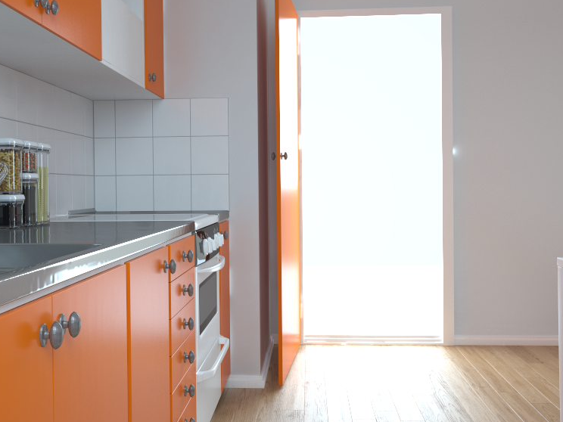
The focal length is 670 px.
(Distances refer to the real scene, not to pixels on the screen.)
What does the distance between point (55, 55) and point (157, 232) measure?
822 millimetres

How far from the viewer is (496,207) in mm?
4119

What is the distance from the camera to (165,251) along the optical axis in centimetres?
181

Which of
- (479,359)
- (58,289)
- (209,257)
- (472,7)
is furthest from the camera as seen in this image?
(472,7)

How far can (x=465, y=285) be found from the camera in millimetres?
4143

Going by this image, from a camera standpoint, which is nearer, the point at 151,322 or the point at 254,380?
the point at 151,322

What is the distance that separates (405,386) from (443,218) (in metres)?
1.21

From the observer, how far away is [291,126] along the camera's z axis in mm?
3720

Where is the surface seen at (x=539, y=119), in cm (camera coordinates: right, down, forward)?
(156, -56, 409)

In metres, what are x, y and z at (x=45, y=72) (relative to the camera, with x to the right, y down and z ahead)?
(-0.89, -0.52, 2.48)

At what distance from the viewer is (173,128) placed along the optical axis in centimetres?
326

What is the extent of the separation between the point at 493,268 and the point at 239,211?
1761mm

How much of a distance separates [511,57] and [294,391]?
239 cm

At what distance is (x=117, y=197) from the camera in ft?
10.8

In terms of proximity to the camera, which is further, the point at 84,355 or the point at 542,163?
the point at 542,163

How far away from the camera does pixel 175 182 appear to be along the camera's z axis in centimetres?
327

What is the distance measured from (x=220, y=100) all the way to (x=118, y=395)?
2095 mm

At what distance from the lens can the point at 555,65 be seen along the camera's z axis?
4073 mm

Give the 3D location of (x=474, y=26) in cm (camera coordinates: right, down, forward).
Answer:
(117, -112, 409)

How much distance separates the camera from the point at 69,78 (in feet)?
8.54

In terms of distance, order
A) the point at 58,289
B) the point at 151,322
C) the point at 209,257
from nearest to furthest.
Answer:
the point at 58,289 → the point at 151,322 → the point at 209,257

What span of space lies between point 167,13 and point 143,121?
542 mm

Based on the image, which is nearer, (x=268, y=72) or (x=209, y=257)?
(x=209, y=257)
